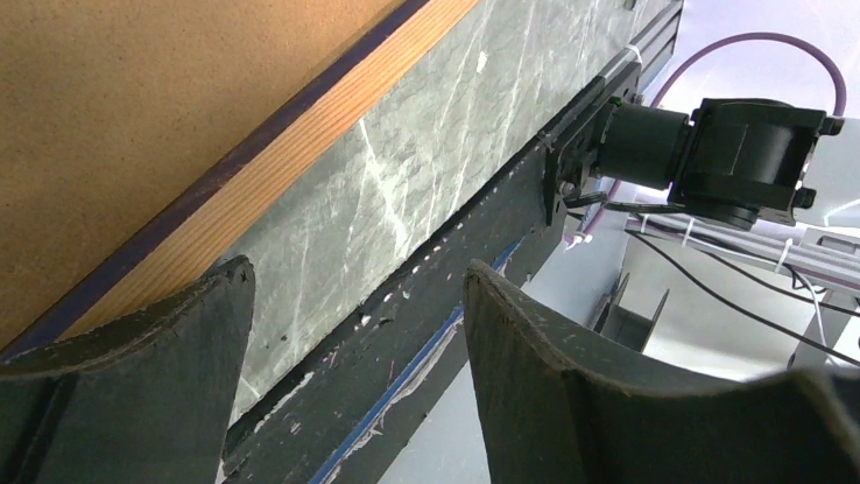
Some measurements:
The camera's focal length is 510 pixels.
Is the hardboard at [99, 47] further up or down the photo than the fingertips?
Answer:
Up
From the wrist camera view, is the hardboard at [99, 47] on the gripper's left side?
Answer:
Yes
